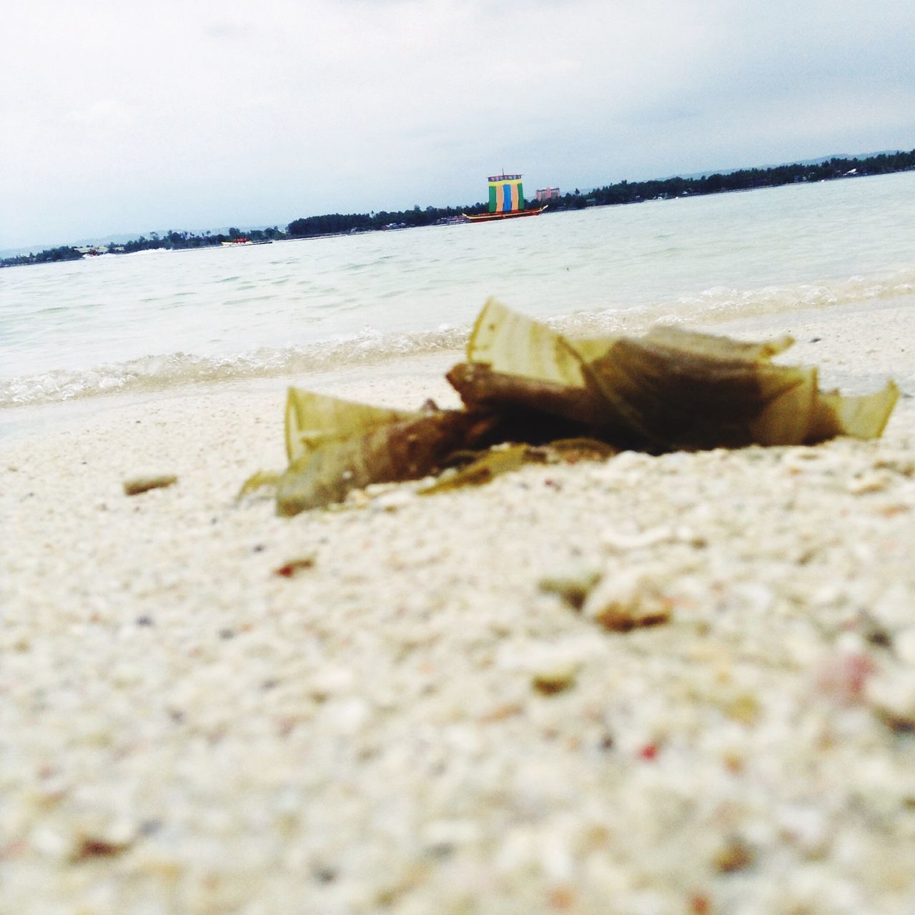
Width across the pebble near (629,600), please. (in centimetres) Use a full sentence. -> Side to side, the width of the pebble near (629,600) is about 1.4 cm.
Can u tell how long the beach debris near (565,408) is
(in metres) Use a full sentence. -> The length of the beach debris near (565,408) is about 0.115 m.
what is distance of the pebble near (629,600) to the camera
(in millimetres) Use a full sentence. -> Measured from the camera, the pebble near (629,600) is 173 mm away.
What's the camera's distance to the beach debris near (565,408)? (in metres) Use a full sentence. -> From where the picture was taken, the beach debris near (565,408) is about 0.185 m away.
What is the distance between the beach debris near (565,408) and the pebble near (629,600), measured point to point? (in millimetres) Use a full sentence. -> Measured in 3D, the distance from the beach debris near (565,408) to the pebble near (629,600) is 35 mm.
